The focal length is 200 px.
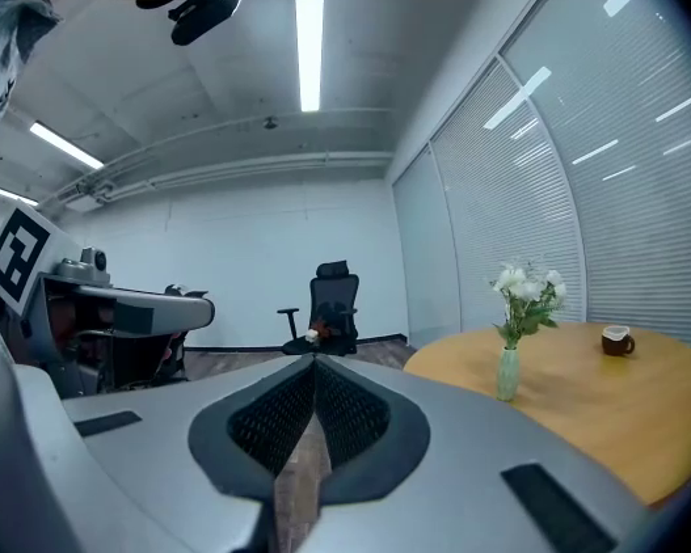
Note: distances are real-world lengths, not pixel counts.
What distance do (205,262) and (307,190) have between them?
1.906 metres

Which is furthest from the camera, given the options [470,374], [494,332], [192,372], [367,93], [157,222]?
[157,222]

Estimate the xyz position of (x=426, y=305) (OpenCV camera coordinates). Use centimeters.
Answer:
(94.3, 34.6, 225.2)

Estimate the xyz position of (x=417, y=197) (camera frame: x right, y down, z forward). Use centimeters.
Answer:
(85.1, -90.1, 215.2)

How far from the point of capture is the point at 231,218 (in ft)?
8.473

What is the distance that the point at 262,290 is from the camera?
2.633 meters

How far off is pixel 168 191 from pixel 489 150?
14.000 ft

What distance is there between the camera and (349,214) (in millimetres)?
2821

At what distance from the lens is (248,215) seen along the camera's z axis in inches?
103.35

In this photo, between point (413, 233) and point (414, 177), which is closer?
point (414, 177)

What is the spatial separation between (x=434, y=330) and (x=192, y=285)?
10.900ft

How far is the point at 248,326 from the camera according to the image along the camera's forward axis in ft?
8.500

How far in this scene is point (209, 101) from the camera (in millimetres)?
1702

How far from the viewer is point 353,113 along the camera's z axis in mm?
2310

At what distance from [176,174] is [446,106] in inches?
130.28

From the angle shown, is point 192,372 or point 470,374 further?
point 192,372

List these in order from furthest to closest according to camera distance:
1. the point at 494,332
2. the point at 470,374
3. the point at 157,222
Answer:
the point at 157,222, the point at 494,332, the point at 470,374

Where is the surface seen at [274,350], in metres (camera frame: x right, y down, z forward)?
(-0.979, 1.067, 2.615)

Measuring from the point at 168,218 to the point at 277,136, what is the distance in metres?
2.237

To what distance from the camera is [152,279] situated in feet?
7.628

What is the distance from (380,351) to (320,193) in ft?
7.902

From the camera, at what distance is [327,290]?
186.7 centimetres

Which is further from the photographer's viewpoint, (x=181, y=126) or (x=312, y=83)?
(x=181, y=126)
